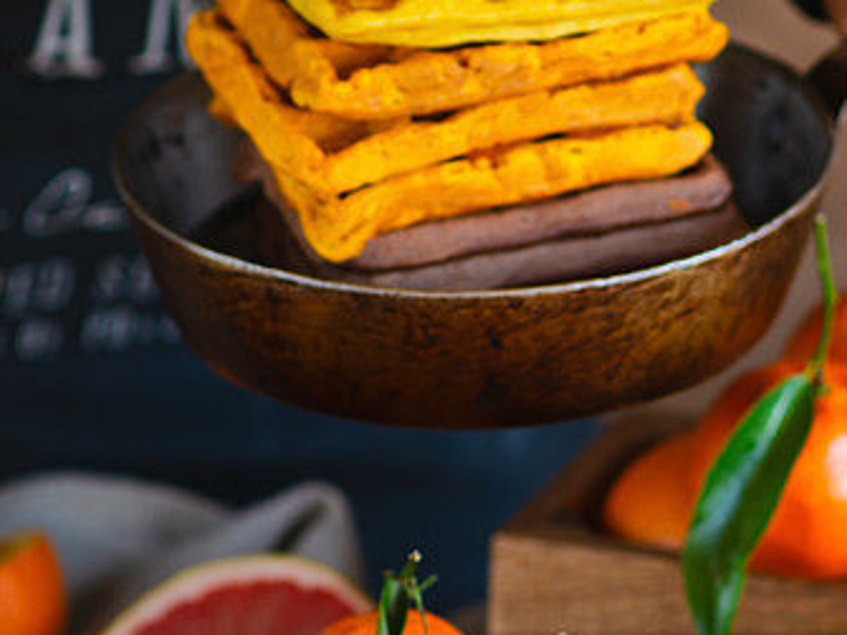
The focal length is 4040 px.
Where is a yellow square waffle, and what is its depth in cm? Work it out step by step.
Position in the image: (431, 72)
Opposite edges: (236, 31), (714, 54)
Span in pixels = √((714 - 236)² + (54 - 31)²) = 479 px
Real span ≈ 11.5 cm
Distance from the camera = focal length · real span / span in pixels = 4040 · 11.5 / 479 = 97.0 cm
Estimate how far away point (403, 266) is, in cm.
96.6
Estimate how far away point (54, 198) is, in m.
1.354
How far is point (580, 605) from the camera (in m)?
1.115
